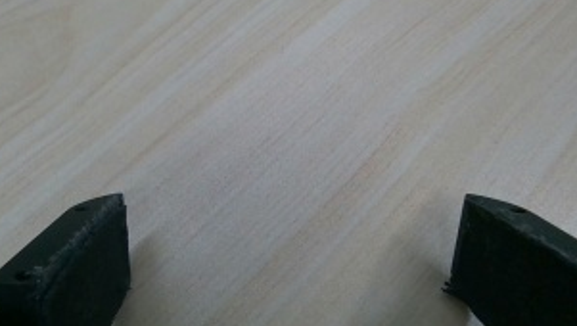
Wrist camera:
Of the spot at pixel (217, 144) and the spot at pixel (487, 8), the camera is closer to the spot at pixel (217, 144).
The estimated depth of the spot at pixel (560, 250) from the camera is seven centimetres.
Of the spot at pixel (461, 77) and the spot at pixel (177, 208), the camera is farther from the spot at pixel (461, 77).
The estimated depth of the spot at pixel (365, 165) from the camera is twelve centimetres.
Taking depth into account, the spot at pixel (217, 144) and the spot at pixel (487, 8) are eleven centimetres apart.
The image puts the spot at pixel (441, 175) at a depth of twelve centimetres.
